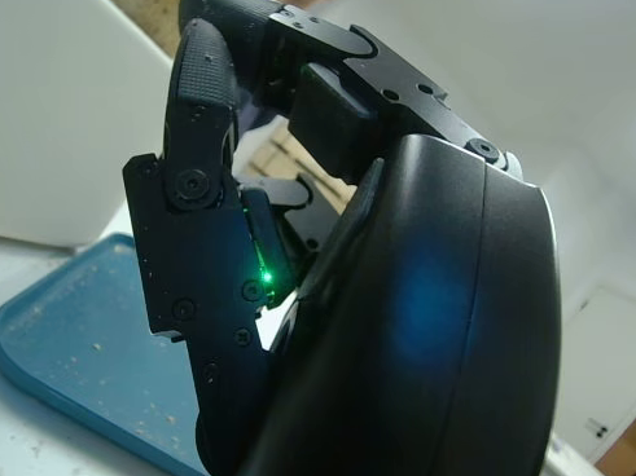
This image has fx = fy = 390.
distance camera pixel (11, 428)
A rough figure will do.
approximately 149 mm

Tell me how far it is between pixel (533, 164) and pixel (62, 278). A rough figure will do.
approximately 3890 mm

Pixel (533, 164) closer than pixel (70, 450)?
no

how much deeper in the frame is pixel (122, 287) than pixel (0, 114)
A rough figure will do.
approximately 104 mm

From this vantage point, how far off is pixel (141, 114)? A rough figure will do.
approximately 264 mm

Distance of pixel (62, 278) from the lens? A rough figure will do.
approximately 247 mm

